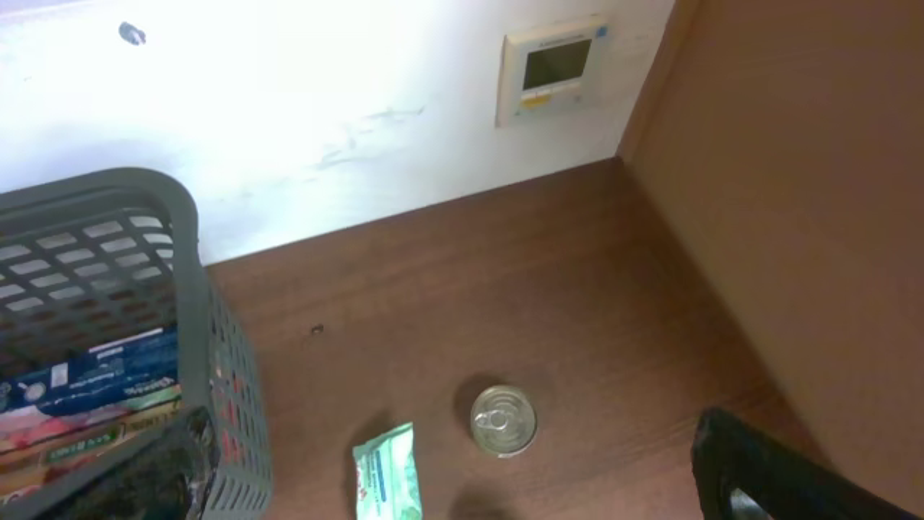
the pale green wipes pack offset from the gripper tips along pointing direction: 277 millimetres
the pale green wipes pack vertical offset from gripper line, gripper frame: Down 331 millimetres
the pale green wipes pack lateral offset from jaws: Left 76 millimetres
